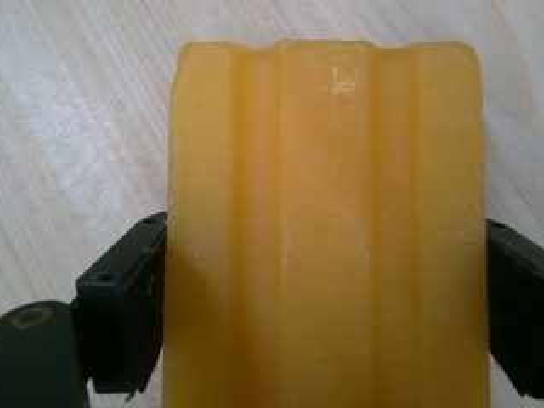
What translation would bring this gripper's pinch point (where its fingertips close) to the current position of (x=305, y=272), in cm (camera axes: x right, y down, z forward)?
(-0.4, 0.5, -3.7)

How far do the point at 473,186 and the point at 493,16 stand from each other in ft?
0.229

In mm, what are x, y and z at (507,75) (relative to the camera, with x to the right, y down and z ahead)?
(72, -39, 110)

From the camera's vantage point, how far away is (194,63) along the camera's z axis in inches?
3.15

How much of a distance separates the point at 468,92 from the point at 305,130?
3.6 centimetres

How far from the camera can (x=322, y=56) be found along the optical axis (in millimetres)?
76

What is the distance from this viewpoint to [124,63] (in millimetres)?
115

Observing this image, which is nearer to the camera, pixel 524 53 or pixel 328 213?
pixel 328 213

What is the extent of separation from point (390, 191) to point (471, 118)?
24 mm

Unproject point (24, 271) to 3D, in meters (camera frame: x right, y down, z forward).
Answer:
(-0.075, 0.020, 0.113)

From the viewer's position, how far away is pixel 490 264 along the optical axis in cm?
7.9

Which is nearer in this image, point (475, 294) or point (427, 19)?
point (475, 294)

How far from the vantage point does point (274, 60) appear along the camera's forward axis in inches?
3.06

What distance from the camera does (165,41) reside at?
11.5cm

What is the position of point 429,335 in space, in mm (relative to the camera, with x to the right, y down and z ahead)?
(32, 27, 75)

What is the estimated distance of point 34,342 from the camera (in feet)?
0.187

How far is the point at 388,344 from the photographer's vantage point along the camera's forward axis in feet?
0.247

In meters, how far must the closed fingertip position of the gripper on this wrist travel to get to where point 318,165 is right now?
0.040

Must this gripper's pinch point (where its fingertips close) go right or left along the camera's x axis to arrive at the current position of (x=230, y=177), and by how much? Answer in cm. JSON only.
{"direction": "left", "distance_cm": 2.0}

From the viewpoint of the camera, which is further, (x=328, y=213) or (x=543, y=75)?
(x=543, y=75)

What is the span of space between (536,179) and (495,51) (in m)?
0.041

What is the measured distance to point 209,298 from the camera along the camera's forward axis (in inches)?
3.05

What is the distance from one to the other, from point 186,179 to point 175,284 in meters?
0.023

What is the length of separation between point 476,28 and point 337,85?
2.67 inches

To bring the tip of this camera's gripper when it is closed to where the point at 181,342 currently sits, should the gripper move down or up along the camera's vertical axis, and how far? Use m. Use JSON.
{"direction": "down", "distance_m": 0.021}
